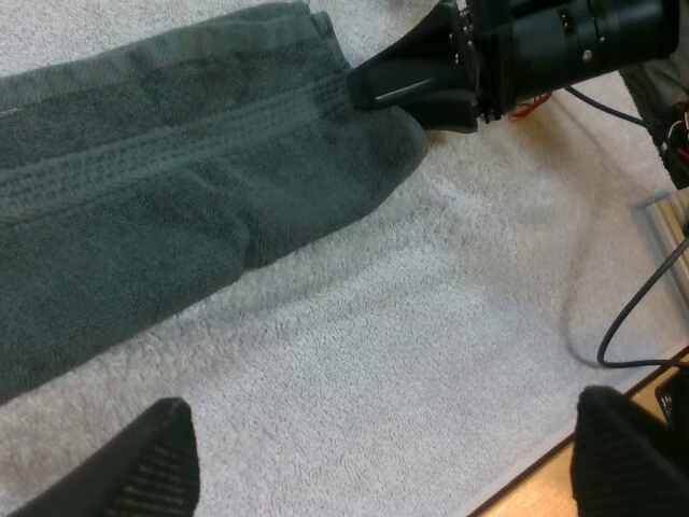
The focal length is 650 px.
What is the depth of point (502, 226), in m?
0.473
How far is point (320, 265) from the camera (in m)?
0.376
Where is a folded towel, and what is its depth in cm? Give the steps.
Position in the image: (162, 204)
Edges: (100, 53), (222, 286)
Apparent size = √((222 - 100)² + (286 - 53)²) = 263 px
Physical size ≈ 13.7 cm
Depth = focal length × physical size / apparent size = 650 × 13.7 / 263 = 33.9 cm
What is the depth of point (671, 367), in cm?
53.3
